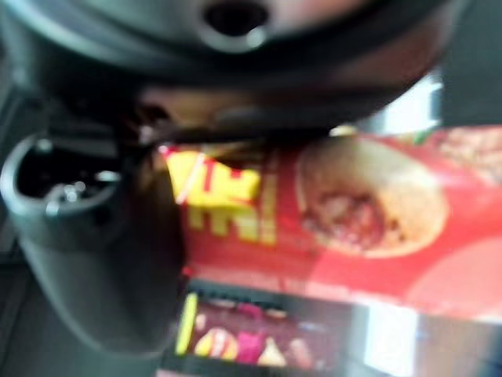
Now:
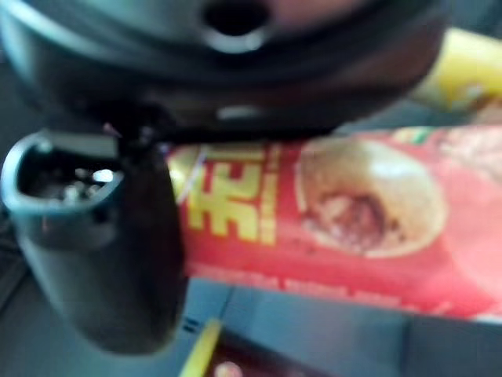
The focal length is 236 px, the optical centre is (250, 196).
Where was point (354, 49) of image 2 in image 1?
on the gripper
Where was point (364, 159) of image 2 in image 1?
moved
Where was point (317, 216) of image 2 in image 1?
moved
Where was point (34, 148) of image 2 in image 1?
on the gripper
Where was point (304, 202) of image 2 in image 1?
moved
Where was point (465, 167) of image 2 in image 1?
moved
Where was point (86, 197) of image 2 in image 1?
on the gripper
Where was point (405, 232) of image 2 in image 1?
moved
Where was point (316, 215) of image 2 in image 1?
moved
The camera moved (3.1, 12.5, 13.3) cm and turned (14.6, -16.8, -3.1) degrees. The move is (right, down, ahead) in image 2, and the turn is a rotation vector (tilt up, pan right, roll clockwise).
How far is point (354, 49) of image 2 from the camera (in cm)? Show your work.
Same point in image 1: it moves with the camera, so can't triangulate
Depth ≈ 4.4 cm
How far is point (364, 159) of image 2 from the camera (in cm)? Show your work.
Same point in image 1: it moved, so can't triangulate
Depth ≈ 7.0 cm
